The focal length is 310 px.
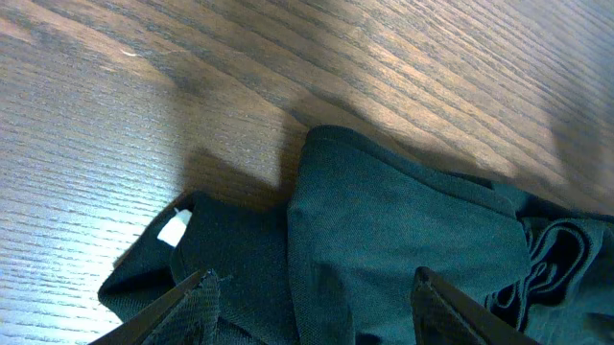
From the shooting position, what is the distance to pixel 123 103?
6.05 inches

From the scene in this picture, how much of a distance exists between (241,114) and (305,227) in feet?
0.235

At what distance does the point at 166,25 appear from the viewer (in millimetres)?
156

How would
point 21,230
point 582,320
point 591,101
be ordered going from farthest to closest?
point 591,101 → point 582,320 → point 21,230

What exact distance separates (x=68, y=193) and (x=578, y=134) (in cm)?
37.6

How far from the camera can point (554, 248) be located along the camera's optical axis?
0.211 m

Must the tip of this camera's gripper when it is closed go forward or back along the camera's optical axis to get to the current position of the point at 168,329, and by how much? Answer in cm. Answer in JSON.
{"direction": "back", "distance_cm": 3.0}

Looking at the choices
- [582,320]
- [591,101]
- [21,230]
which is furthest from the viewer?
[591,101]

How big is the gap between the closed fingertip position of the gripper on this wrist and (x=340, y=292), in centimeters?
7.5

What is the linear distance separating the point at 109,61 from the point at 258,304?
0.137 metres

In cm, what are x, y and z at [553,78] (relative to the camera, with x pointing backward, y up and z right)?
(-25.2, 7.8, 20.0)

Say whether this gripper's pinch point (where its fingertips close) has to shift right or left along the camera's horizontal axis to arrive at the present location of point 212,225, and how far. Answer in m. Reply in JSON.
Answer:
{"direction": "left", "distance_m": 0.045}

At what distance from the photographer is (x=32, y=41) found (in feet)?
0.458

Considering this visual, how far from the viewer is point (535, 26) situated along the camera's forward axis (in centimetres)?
24.0

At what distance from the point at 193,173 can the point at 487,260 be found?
0.178 meters

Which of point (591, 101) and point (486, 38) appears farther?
point (591, 101)

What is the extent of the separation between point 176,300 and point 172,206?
0.105m

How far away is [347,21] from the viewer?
188 mm

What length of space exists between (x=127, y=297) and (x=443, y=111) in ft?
0.729

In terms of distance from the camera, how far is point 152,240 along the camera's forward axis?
159 millimetres

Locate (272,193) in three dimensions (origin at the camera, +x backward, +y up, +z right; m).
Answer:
(-0.184, -0.012, -0.021)

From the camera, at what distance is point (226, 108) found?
0.170 meters

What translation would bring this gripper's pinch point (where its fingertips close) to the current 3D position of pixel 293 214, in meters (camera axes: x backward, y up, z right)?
(-0.059, 0.014, -0.007)

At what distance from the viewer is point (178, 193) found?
16.7 centimetres

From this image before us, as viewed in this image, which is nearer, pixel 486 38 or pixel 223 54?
pixel 223 54

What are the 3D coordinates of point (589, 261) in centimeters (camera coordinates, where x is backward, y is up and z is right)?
(-20.6, -5.9, 18.7)

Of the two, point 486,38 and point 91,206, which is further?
point 486,38
